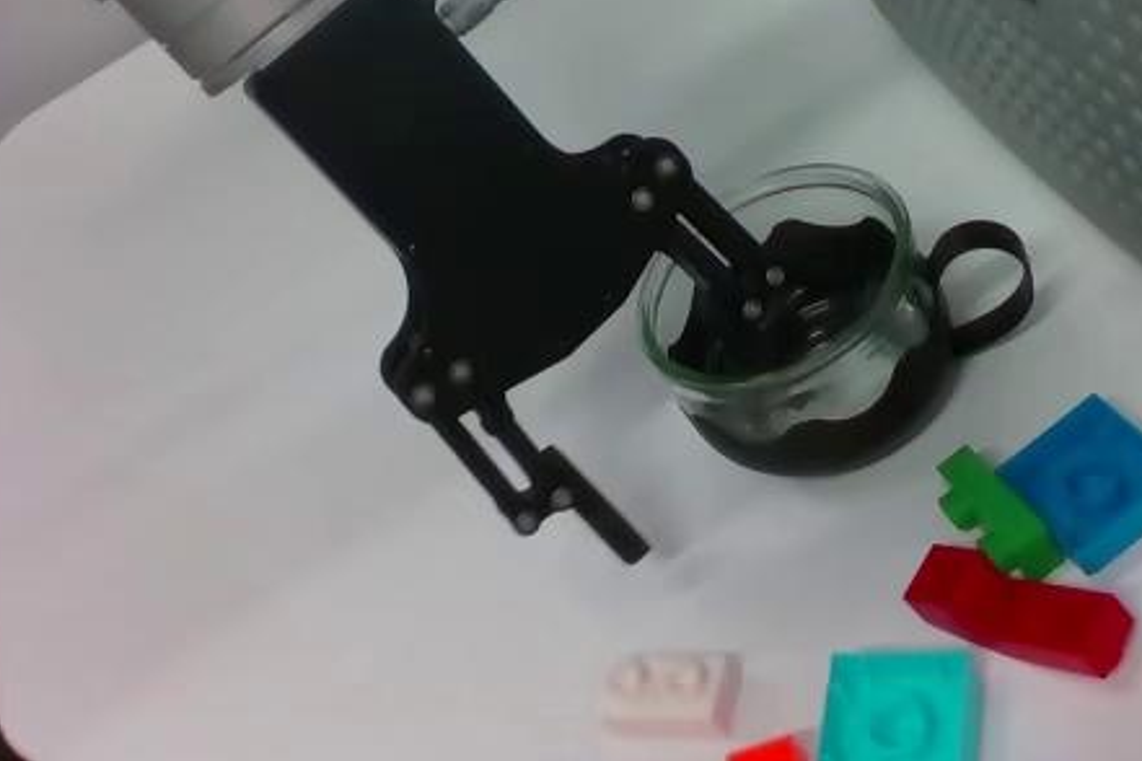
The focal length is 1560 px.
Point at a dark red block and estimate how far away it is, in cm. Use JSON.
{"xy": [1052, 625], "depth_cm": 33.1}
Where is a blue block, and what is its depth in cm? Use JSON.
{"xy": [1094, 474], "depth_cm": 35.3}
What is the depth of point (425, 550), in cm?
43.8
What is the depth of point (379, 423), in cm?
48.5
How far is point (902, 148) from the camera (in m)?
0.473
